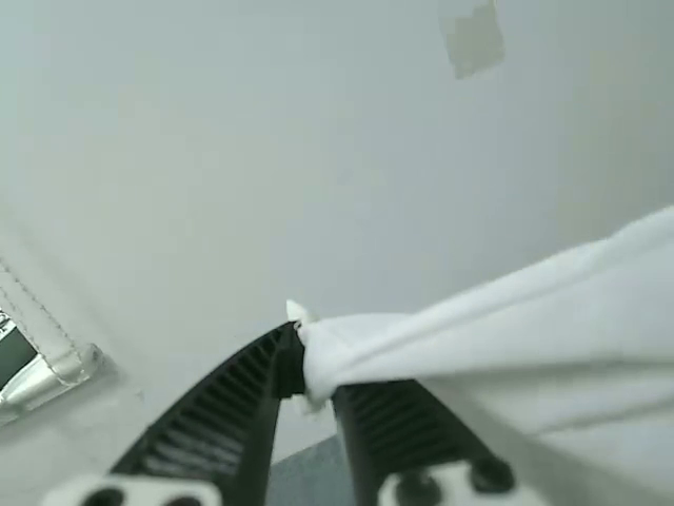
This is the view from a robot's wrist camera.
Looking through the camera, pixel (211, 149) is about 22 inches away.
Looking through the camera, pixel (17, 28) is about 20 inches away.
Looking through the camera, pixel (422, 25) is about 20 inches away.
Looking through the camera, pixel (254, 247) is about 24 inches away.
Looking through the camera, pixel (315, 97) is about 21 inches away.
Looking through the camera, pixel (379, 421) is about 4 inches away.
